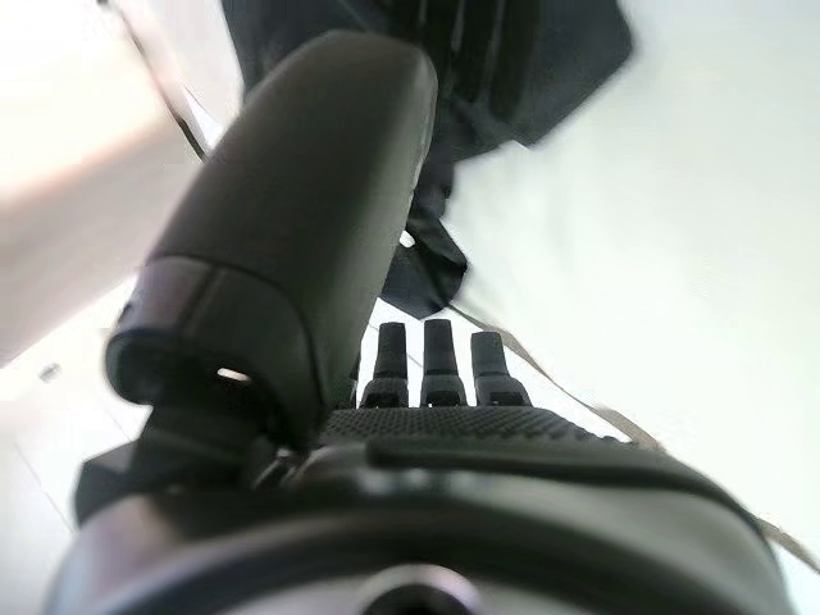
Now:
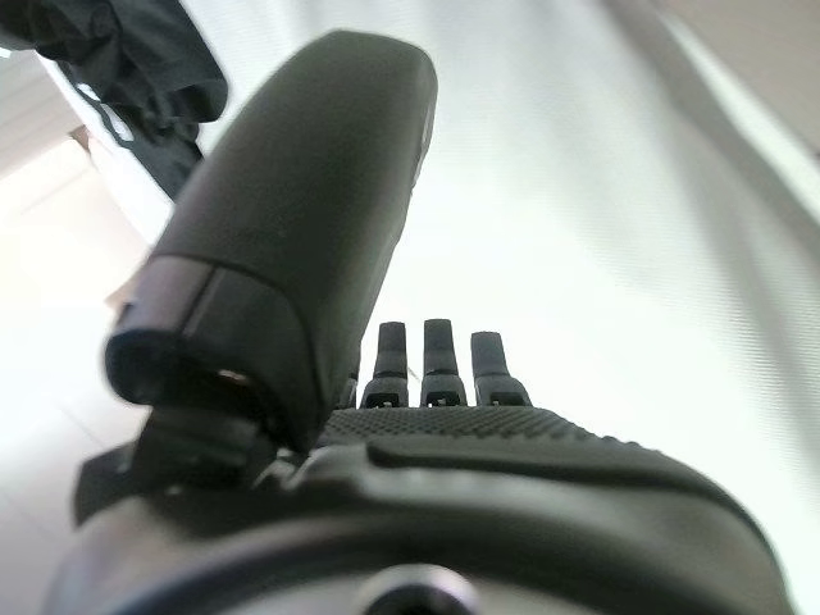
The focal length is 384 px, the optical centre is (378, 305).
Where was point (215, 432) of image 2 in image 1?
on the gripper
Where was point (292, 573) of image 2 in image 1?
on the gripper
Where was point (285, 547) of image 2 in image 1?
on the gripper
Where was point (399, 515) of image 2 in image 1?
on the gripper
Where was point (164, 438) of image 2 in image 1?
on the gripper
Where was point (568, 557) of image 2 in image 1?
on the gripper
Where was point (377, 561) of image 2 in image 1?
on the gripper
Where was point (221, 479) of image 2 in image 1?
on the gripper
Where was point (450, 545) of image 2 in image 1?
on the gripper
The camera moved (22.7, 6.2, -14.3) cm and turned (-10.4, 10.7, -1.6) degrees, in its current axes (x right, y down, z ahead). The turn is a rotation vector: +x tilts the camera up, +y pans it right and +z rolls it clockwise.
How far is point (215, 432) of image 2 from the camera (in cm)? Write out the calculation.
Same point in image 1: it moves with the camera, so can't triangulate
Estimated depth ≈ 5.2 cm
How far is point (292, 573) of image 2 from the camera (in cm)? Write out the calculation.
Same point in image 1: it moves with the camera, so can't triangulate
Estimated depth ≈ 4.6 cm
